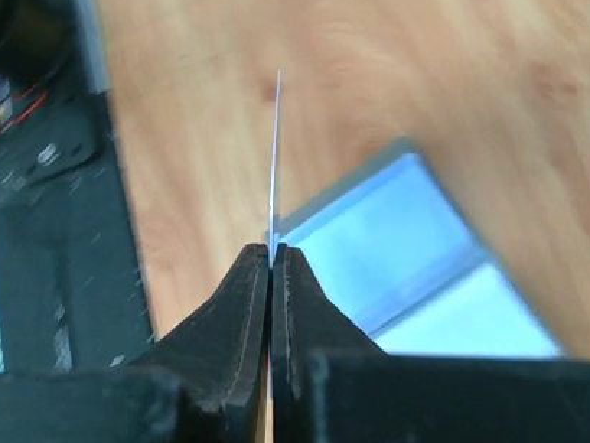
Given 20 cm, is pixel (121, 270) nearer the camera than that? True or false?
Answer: false
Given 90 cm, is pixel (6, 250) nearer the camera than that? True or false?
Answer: true
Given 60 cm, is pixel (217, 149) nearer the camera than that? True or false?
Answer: true
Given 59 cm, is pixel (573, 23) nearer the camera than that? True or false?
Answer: true
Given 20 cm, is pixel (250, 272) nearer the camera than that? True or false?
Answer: true
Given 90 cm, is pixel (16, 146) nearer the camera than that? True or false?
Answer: true
